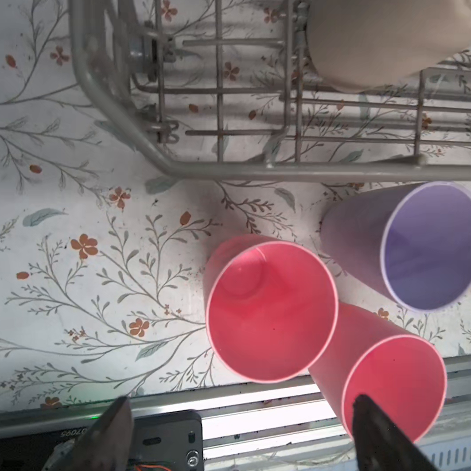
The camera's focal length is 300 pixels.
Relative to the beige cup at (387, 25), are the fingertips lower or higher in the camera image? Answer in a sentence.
In the camera image, the fingertips appear lower than the beige cup at (387, 25).
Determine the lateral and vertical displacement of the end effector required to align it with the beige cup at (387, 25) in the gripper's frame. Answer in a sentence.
To center the beige cup at (387, 25) on the tool axis, the gripper moves 0.075 m to the right and 0.112 m up.
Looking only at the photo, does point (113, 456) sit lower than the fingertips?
Yes.
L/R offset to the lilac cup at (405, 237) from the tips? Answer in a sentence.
Centering the tool tip on the lilac cup at (405, 237) calls for a sideways translation of 0.132 m to the right.
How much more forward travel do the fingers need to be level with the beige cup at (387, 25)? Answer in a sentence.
Along where the gripper points, the separation between its tips and the beige cup at (387, 25) is 0.121 m.
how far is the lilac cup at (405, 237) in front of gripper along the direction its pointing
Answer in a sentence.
Only counting the approach direction, the lilac cup at (405, 237) is forward of the fingertip plane by 0.152 m.
